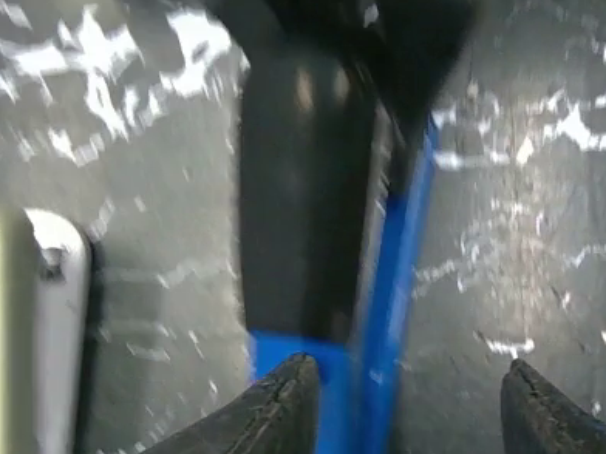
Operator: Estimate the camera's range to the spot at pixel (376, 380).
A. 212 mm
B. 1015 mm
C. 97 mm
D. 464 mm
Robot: A
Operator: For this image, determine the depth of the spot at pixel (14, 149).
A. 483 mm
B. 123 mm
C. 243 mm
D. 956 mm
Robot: C
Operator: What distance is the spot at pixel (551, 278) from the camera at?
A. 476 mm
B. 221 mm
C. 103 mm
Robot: B
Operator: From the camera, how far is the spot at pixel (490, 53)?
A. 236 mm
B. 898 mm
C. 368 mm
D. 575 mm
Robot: A
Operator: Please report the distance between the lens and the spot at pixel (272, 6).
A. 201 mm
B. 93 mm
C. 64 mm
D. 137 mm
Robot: D
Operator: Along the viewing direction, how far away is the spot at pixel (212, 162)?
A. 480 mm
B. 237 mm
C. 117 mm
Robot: B
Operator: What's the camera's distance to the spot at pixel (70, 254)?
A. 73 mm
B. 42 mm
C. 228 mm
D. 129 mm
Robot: C
